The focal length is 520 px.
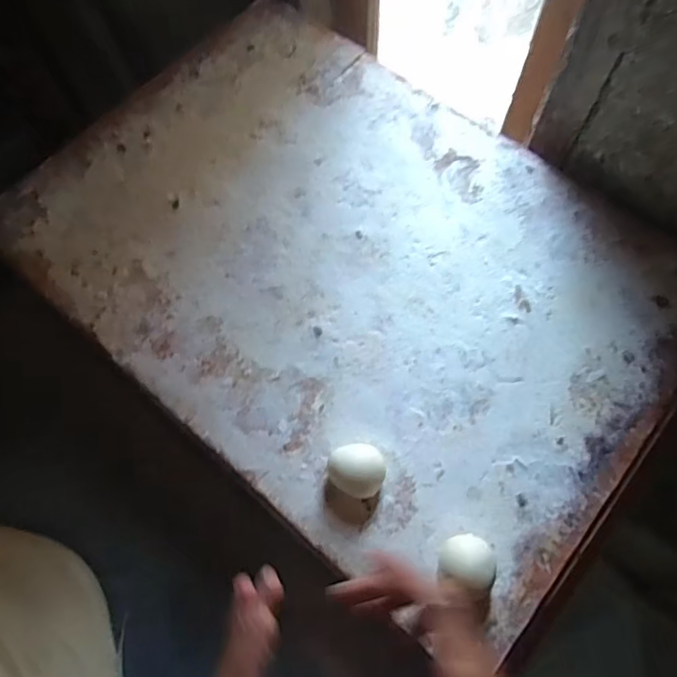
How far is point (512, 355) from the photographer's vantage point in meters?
0.451

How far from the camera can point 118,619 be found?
0.465m

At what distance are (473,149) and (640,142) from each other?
0.155 m

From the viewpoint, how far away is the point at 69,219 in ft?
1.723

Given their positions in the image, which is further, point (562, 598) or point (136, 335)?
point (562, 598)

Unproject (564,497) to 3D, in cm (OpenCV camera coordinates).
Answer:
(17.8, 12.5, 40.3)

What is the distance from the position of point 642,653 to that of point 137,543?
4.083ft

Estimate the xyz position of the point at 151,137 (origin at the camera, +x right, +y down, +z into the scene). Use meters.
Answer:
(-0.198, -0.212, 0.564)

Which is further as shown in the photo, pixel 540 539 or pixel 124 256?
pixel 124 256

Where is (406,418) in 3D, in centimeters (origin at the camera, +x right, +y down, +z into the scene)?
(5.7, 6.7, 43.3)

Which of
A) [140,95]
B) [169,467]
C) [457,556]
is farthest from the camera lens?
[140,95]

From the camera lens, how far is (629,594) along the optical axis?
1.183m

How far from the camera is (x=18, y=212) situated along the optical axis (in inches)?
21.48

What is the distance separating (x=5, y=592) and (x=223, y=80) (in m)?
0.551

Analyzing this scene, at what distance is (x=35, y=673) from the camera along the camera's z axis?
427 millimetres

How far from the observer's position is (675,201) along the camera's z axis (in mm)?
490

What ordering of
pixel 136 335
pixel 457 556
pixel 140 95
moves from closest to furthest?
1. pixel 457 556
2. pixel 136 335
3. pixel 140 95

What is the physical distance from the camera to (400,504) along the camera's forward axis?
0.405m

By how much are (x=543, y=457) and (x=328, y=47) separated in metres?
0.509

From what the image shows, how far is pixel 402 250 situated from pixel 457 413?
0.165 meters

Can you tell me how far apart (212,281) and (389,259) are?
16.6 centimetres

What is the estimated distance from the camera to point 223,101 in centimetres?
58.4

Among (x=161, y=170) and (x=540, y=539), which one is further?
(x=161, y=170)
